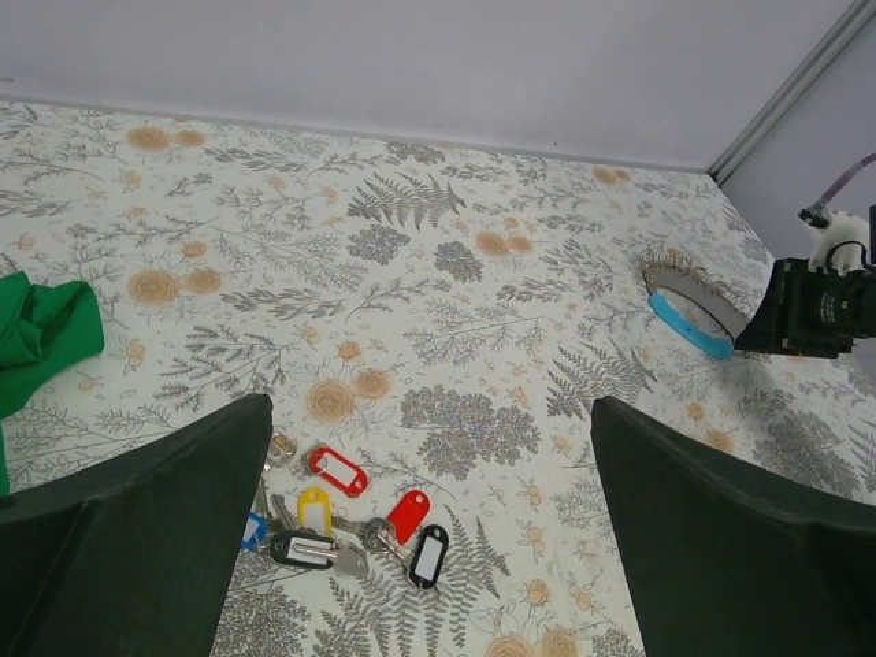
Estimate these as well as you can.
Q1. Once the photo is flipped top to bottom, which side of the frame holds the green cloth seen at <49, 325>, right or left?
A1. left

Q2. If we cropped this photo down to only its right half, would the part of the green cloth seen at <49, 325> still be in it?
A2. no

